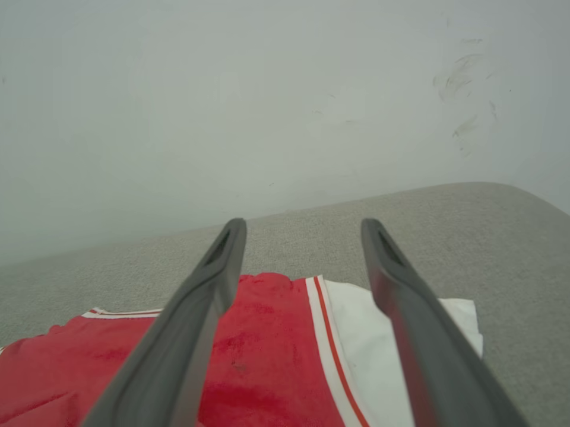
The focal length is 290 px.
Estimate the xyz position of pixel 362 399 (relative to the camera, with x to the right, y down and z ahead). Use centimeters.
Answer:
(4.9, 11.7, 17.8)

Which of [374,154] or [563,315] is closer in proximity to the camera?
[563,315]

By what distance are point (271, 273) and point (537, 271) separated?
23.6 centimetres

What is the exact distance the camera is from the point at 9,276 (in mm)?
418

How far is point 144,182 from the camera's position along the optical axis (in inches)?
21.54

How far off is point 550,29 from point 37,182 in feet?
3.068

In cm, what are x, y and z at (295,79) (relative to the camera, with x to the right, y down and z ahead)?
(1.8, -21.7, 46.3)

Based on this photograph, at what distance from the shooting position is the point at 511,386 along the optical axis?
16.7cm

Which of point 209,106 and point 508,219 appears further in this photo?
point 209,106

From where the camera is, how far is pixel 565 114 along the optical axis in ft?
1.617

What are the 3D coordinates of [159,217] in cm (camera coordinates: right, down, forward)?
(-24.7, 0.9, 58.5)

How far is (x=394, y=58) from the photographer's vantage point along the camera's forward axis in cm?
44.9

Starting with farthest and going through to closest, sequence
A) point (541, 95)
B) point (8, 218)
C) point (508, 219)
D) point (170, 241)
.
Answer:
point (8, 218) → point (541, 95) → point (170, 241) → point (508, 219)

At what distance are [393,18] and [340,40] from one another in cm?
8.5

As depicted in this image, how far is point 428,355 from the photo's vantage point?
0.209ft

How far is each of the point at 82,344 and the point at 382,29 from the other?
538 mm

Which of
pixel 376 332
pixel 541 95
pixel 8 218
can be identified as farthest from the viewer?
pixel 8 218

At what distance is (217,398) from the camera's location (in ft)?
0.600

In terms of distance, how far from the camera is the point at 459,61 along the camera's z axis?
45.1cm

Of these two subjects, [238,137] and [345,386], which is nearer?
[345,386]

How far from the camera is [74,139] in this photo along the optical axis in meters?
0.505

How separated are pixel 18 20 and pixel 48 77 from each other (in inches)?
3.30

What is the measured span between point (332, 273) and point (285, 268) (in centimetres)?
4.9
